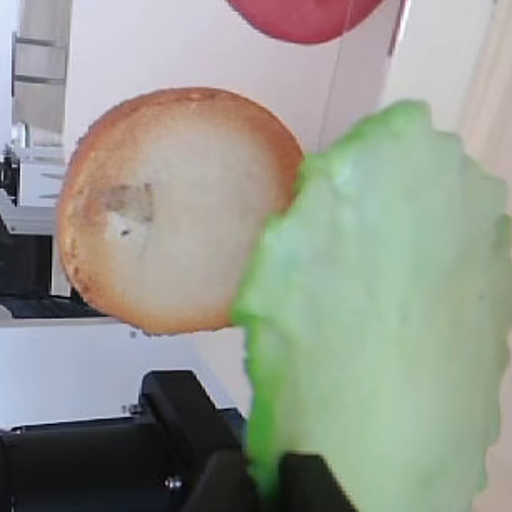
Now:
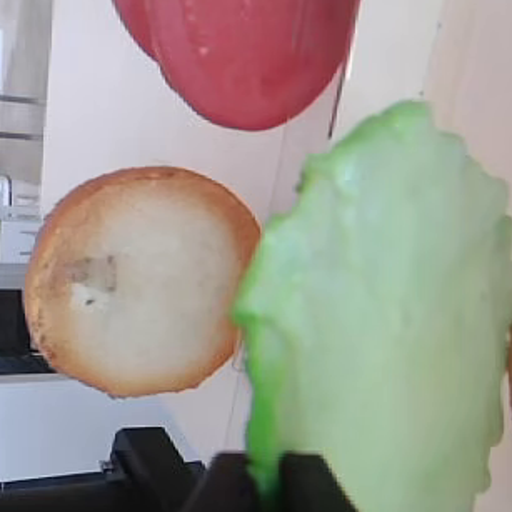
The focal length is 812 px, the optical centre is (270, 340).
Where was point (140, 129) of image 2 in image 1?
[172, 57]
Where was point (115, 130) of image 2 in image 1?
[144, 60]
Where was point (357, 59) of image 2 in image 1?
out of view
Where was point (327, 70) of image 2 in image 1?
out of view
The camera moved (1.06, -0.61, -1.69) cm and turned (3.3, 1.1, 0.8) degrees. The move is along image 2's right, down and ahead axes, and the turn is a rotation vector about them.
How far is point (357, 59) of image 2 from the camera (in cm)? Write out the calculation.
In image 1: out of view, so can't triangulate
Depth by eye ≈ 24.8 cm
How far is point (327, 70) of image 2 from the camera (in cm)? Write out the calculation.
In image 1: out of view, so can't triangulate
Depth by eye ≈ 27.6 cm
